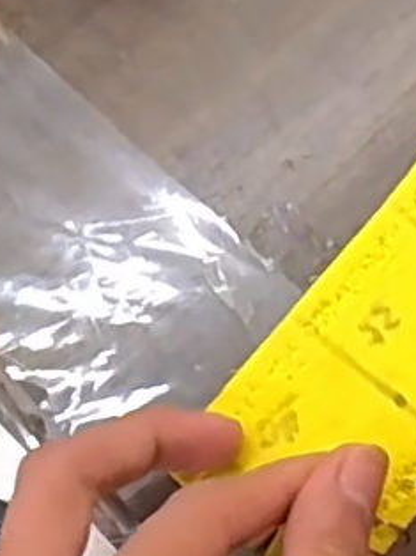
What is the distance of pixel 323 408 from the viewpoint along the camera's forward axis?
24.6 centimetres

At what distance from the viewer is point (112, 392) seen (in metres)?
0.263

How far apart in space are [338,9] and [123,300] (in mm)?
112

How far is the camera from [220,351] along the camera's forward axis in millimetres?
265

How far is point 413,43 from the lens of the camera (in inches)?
11.53

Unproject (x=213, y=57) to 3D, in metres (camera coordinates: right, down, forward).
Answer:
(0.002, -0.067, 0.297)

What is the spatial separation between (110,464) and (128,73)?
0.130 meters

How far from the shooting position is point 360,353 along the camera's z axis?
0.250m

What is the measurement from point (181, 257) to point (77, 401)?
50 millimetres

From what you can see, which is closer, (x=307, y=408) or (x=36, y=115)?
(x=307, y=408)

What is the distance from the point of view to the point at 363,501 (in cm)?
21.6

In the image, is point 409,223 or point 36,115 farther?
point 36,115

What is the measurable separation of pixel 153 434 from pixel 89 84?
0.393 ft

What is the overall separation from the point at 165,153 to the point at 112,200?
21 mm

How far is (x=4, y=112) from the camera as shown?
0.293m

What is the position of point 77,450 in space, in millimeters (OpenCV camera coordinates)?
(-28, 37, 212)

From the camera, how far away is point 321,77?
0.292m

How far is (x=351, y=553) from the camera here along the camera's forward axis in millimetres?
208

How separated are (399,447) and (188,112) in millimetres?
116

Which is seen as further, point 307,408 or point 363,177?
point 363,177

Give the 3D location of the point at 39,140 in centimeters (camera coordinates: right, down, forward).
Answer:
(-4.9, -4.0, 29.0)
